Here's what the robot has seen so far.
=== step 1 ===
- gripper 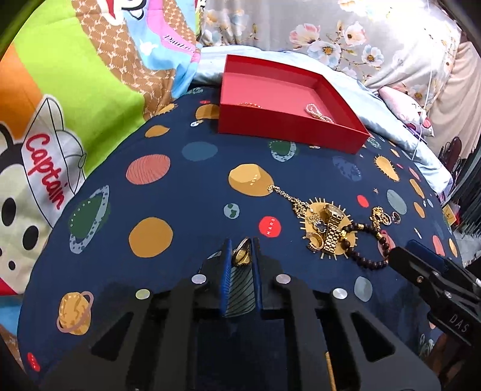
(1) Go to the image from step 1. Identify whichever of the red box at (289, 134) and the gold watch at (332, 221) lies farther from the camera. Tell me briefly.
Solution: The red box lies farther out.
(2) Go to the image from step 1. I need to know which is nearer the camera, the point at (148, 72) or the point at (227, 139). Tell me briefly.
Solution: The closer one is the point at (227, 139).
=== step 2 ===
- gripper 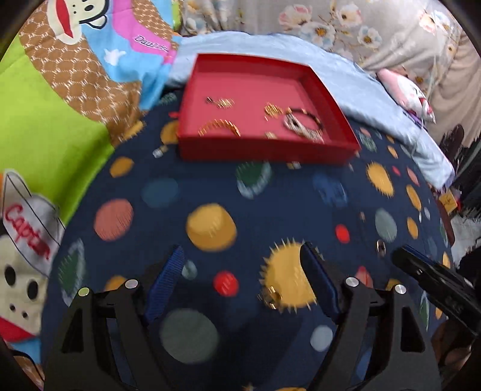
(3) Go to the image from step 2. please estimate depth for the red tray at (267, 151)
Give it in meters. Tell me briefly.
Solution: Looks like 0.213 m.
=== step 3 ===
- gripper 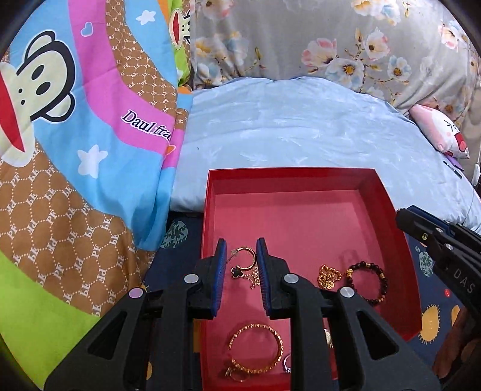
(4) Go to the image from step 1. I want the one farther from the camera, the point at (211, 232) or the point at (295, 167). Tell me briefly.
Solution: The point at (295, 167) is the more distant one.
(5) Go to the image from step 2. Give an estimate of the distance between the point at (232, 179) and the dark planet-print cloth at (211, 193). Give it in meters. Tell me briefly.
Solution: They're about 0.031 m apart.
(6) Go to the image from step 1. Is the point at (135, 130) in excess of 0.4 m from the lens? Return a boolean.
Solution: False
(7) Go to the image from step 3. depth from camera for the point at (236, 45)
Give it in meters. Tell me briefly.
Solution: 0.671 m from the camera.
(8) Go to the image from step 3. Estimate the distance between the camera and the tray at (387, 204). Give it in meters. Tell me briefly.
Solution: It's roughly 0.192 m from the lens.
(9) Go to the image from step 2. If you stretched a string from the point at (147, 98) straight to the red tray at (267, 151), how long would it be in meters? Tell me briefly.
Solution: It comes to 0.263 m.
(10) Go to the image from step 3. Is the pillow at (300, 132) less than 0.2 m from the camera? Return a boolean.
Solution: False
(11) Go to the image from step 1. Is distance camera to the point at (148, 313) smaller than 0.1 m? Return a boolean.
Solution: True
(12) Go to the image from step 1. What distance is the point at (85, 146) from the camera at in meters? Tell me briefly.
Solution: 0.143 m from the camera.
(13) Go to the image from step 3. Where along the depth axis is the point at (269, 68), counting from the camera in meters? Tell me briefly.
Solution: Roughly 0.760 m from the viewpoint.
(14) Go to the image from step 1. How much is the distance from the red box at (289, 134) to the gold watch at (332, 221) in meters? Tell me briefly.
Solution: Roughly 0.141 m in a straight line.
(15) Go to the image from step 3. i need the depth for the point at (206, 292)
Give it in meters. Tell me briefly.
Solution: 0.071 m or so.
